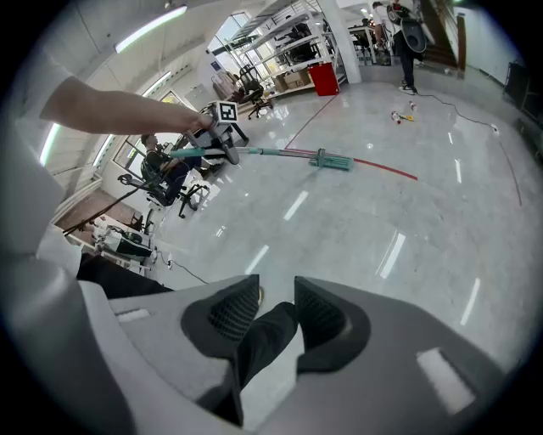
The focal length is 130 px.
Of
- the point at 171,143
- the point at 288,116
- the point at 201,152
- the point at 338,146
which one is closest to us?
the point at 201,152

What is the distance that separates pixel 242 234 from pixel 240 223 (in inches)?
4.37

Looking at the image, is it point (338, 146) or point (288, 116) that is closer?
point (338, 146)

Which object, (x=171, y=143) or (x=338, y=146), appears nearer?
(x=338, y=146)

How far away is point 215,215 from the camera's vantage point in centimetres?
130.1

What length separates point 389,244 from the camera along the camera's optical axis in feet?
1.67

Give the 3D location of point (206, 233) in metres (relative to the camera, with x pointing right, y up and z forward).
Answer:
(-0.729, -0.175, 1.258)

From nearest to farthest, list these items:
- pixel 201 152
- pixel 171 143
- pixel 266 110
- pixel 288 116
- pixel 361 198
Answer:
pixel 201 152 < pixel 361 198 < pixel 288 116 < pixel 266 110 < pixel 171 143

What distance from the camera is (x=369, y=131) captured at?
2.728ft

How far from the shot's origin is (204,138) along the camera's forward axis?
11.36 inches

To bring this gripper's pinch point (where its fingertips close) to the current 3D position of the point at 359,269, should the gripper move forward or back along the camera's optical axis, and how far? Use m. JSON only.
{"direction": "forward", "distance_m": 0.428}

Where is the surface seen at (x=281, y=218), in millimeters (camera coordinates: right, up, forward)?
(44, -14, 896)

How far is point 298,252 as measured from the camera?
0.73 m

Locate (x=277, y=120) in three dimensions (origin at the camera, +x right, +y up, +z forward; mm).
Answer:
(29, 1419, 1615)

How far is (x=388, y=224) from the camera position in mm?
547

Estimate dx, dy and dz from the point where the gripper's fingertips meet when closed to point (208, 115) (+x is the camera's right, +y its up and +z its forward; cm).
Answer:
(-17.3, 32.7, 16.1)

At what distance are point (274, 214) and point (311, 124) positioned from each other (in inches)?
44.02

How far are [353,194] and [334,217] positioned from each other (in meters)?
0.19

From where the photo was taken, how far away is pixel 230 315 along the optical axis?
0.07 m

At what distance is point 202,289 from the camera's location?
75mm

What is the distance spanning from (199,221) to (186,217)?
20.17 inches

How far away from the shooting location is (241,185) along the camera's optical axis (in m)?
1.31

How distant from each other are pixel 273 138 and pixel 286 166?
0.59 m

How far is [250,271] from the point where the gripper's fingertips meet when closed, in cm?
80.6

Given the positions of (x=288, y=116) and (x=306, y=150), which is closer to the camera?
(x=306, y=150)

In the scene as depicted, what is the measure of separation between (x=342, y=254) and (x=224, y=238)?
937 mm

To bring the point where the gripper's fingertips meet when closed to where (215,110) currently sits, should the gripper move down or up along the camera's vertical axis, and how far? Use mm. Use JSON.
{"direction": "up", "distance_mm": 339}
